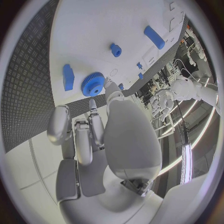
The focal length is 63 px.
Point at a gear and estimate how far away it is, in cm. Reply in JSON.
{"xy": [93, 83], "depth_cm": 13.1}
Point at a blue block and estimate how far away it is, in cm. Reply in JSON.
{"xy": [68, 77], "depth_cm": 6.5}
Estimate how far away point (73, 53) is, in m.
0.062
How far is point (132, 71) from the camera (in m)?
0.222
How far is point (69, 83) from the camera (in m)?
0.072
